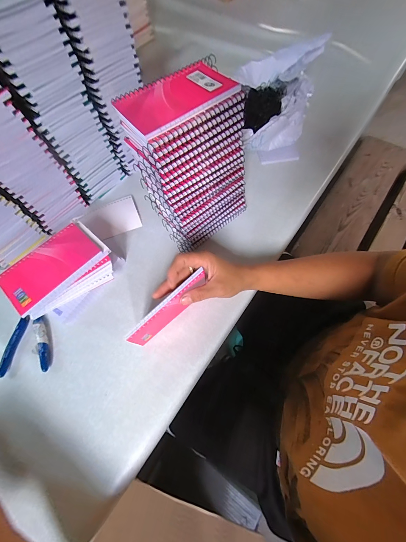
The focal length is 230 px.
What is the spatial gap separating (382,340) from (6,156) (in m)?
0.531

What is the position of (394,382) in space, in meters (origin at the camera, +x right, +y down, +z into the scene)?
(0.163, 0.095, 0.199)

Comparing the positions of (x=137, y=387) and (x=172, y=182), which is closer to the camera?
(x=172, y=182)

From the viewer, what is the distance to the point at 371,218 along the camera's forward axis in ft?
3.759

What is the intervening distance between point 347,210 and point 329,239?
0.649 ft

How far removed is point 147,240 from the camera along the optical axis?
42.8cm

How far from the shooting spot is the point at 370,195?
120.5cm

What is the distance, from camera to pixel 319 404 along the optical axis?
0.906 feet

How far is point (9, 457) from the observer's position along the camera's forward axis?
0.304 m

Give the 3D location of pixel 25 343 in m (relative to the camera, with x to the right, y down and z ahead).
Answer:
(-0.273, 0.111, 0.359)

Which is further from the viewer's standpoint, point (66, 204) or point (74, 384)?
point (66, 204)

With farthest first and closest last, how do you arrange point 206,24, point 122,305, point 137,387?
point 206,24 > point 122,305 > point 137,387

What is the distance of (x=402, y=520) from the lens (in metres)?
0.144

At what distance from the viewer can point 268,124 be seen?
43.3 centimetres

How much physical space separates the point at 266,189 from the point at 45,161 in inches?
15.19

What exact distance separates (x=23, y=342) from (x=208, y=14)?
107.7cm

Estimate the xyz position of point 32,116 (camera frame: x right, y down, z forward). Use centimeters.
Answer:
(-23.9, -21.6, 32.8)

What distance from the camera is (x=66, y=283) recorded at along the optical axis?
0.330 metres

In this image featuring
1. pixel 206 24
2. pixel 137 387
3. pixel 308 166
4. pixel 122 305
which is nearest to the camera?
pixel 137 387

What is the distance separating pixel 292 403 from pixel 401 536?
0.174 meters

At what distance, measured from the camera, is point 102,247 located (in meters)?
0.351

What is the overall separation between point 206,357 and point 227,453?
0.764ft
